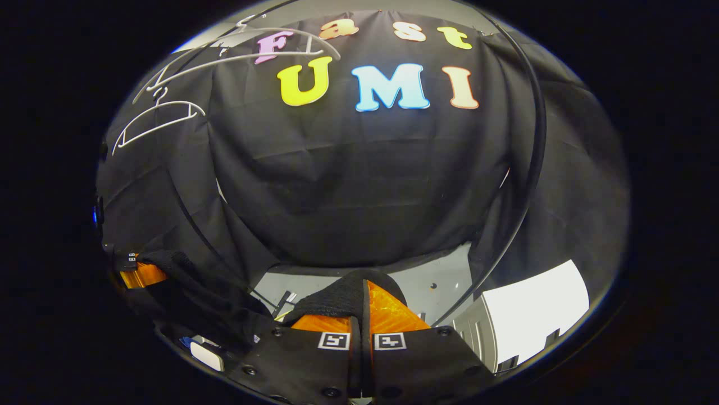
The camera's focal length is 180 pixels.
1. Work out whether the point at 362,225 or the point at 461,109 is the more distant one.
The point at 362,225.
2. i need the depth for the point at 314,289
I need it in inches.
44.0 in.
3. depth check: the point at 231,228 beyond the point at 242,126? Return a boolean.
True
